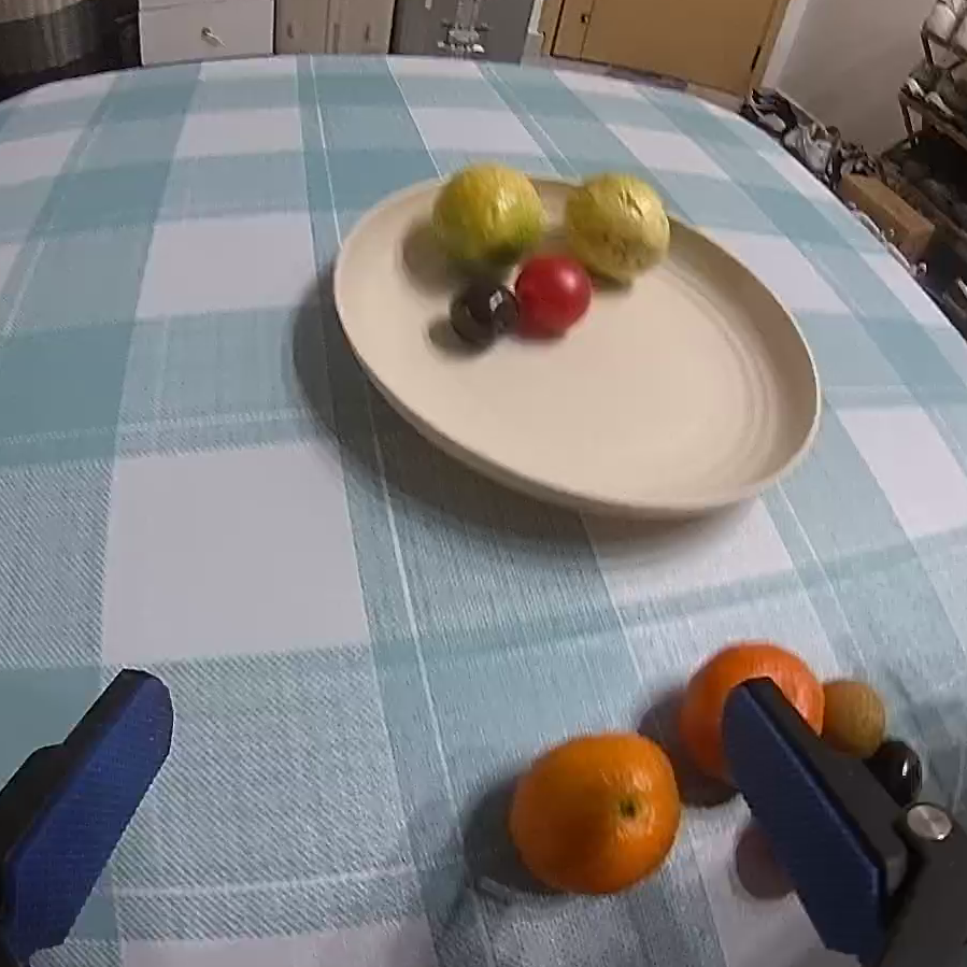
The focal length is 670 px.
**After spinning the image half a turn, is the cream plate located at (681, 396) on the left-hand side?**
yes

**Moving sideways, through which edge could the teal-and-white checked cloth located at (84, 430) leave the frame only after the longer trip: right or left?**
right

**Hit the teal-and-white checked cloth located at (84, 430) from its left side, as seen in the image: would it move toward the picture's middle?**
yes

